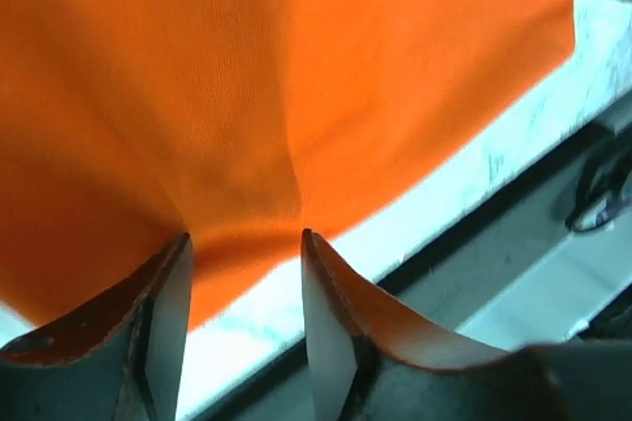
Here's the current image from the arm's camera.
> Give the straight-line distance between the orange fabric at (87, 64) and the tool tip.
2.7 inches
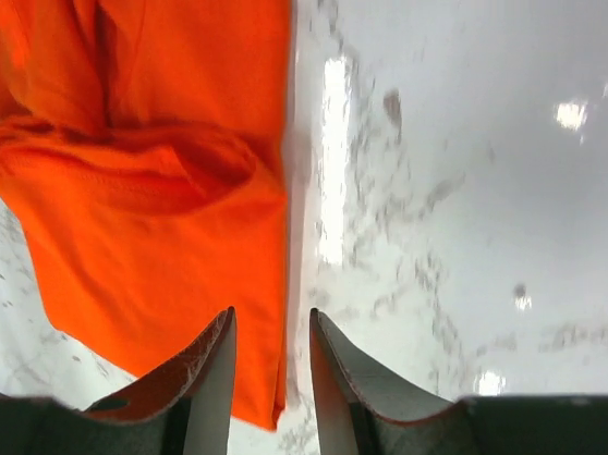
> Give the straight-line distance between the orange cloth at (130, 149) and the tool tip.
4.8 inches
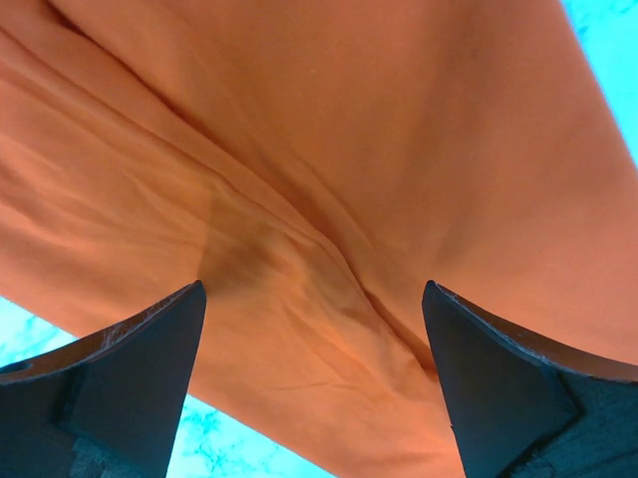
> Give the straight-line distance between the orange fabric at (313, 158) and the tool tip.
2.0 inches
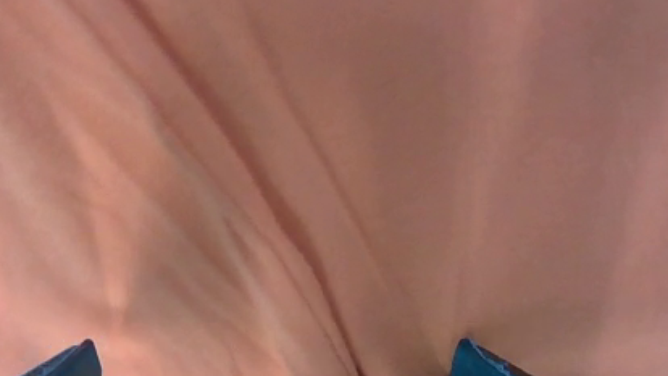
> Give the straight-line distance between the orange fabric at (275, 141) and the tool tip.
2.0 inches
